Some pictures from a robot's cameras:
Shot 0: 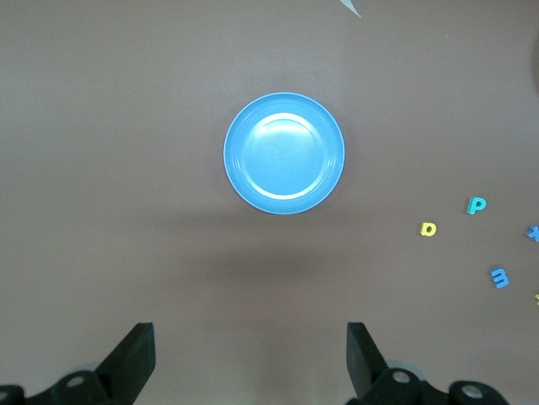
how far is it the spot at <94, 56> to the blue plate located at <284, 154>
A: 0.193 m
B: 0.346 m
B: 0.346 m
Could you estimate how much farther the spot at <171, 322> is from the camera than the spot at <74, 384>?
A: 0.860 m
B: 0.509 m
B: 0.509 m
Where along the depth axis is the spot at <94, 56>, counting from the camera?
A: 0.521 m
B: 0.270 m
A: 0.521 m
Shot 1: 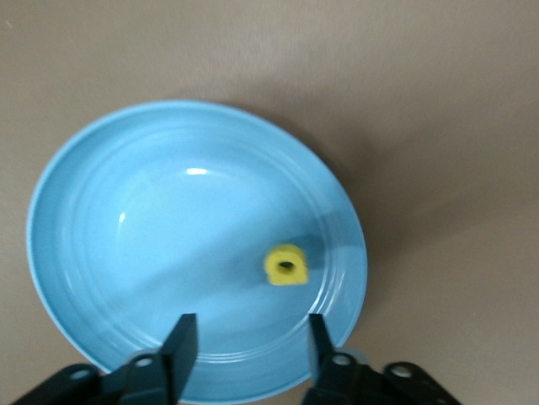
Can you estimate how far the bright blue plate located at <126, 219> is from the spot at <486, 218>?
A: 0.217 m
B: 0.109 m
A: 0.217 m
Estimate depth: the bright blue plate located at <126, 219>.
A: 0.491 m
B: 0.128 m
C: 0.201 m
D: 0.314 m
C: 0.201 m
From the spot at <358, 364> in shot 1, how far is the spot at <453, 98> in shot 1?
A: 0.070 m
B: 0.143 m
B: 0.143 m
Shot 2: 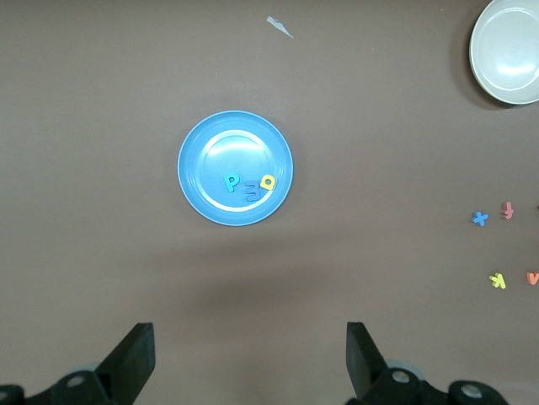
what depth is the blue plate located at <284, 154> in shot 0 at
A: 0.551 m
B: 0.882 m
A: 0.551 m
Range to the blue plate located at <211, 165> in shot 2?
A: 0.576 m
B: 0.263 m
A: 0.576 m
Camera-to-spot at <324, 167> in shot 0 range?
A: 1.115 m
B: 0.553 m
B: 0.553 m
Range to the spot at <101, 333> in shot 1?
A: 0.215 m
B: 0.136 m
A: 0.215 m
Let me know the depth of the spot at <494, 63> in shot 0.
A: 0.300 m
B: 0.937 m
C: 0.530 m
C: 0.530 m
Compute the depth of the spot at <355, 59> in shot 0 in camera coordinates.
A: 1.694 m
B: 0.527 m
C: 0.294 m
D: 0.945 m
B: 0.527 m
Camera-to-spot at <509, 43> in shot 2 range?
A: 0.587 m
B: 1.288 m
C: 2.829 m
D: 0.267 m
A: 0.587 m
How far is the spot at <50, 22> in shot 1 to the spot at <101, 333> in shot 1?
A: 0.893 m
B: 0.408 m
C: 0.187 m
C: 0.187 m
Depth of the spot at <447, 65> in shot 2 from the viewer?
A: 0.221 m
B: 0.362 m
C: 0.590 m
C: 0.590 m
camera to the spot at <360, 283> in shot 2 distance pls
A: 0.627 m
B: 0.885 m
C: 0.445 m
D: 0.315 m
A: 0.627 m
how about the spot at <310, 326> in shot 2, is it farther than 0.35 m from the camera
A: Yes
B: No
A: Yes
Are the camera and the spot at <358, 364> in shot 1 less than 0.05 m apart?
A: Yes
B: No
B: No
